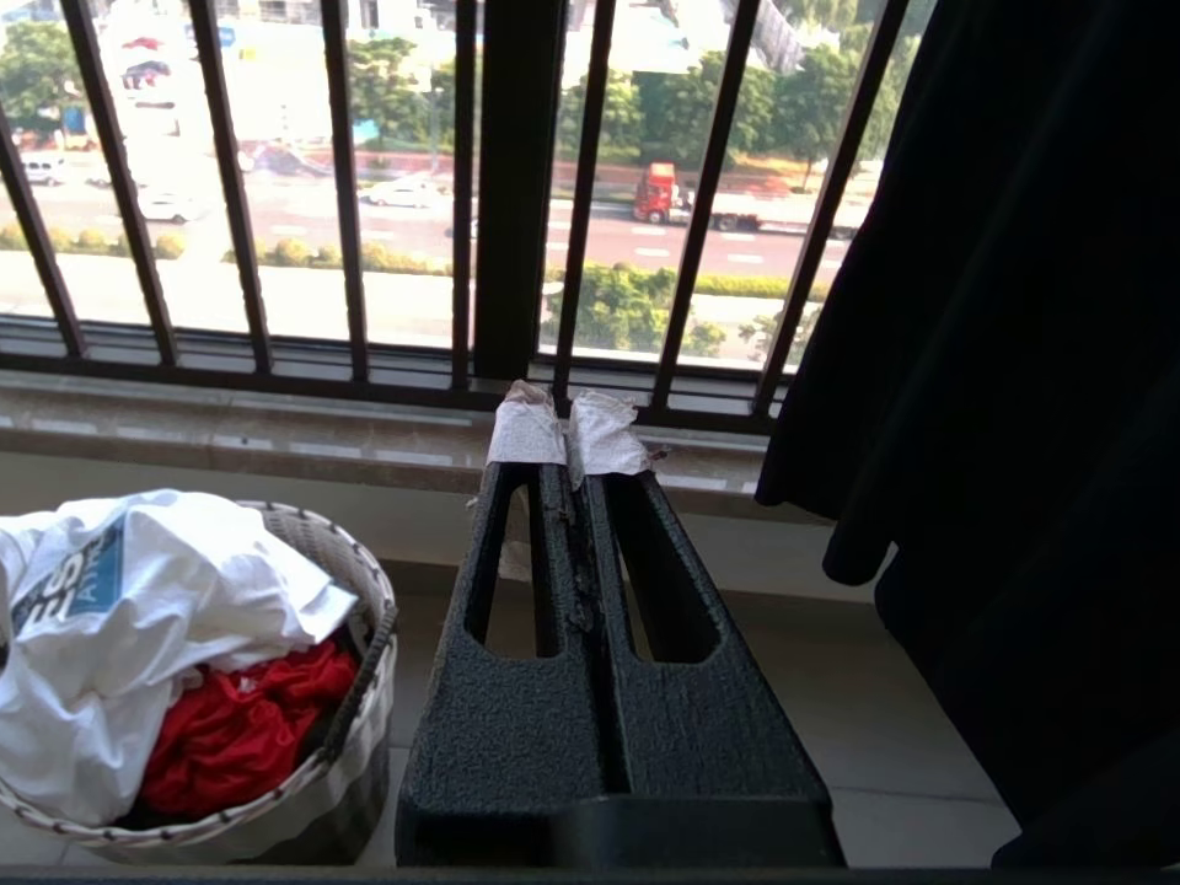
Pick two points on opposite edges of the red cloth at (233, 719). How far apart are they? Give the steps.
Real span ≈ 10.4 cm
Edge pixels: (195, 689), (294, 768)
Apparent span = √((294 − 195)² + (768 − 689)²) = 127 px
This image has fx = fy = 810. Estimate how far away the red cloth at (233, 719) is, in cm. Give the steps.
Depth = focal length × real span ÷ apparent span = 810 × 10.4 ÷ 127 = 66.3 cm
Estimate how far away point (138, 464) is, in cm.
104.4
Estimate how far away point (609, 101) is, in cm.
81.2
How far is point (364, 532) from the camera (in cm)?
111.7
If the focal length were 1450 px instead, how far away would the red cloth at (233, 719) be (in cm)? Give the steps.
Depth = focal length × real span ÷ apparent span = 1450 × 10.4 ÷ 127 = 118.7 cm
